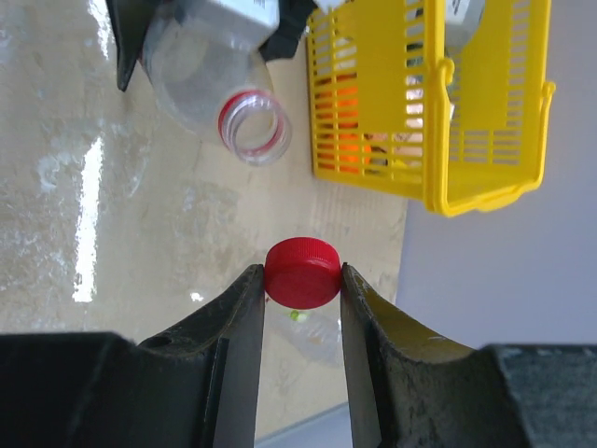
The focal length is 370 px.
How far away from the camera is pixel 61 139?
0.36 metres

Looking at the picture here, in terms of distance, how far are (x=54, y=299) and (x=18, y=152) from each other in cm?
14.8

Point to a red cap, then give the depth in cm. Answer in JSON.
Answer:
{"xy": [301, 273], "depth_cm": 13.6}

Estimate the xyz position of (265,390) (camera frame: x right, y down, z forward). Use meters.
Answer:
(-0.064, 0.255, 0.578)

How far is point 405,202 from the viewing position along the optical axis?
29.77 inches

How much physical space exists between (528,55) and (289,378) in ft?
2.08

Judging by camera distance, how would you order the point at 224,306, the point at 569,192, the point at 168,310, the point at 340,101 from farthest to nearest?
the point at 569,192, the point at 340,101, the point at 168,310, the point at 224,306

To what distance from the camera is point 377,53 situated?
42.8 centimetres

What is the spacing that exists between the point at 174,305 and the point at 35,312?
0.473 ft

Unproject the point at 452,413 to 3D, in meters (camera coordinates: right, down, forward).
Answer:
(0.018, 0.022, 0.044)

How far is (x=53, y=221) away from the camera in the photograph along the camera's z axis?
1.201ft

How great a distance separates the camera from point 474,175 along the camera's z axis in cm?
60.0

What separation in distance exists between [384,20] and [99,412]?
0.47 m

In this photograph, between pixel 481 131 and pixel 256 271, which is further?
pixel 481 131

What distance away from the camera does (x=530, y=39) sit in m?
0.55

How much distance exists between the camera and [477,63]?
1.984 feet

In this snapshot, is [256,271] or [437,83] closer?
[256,271]

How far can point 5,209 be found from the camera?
34.0cm
